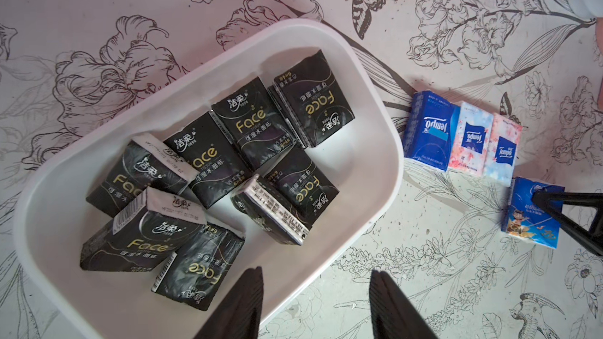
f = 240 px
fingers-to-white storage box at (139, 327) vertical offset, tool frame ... Down 87 millimeters.
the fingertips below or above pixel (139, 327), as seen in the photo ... Above.
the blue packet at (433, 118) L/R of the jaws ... Right.
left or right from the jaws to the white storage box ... Left.
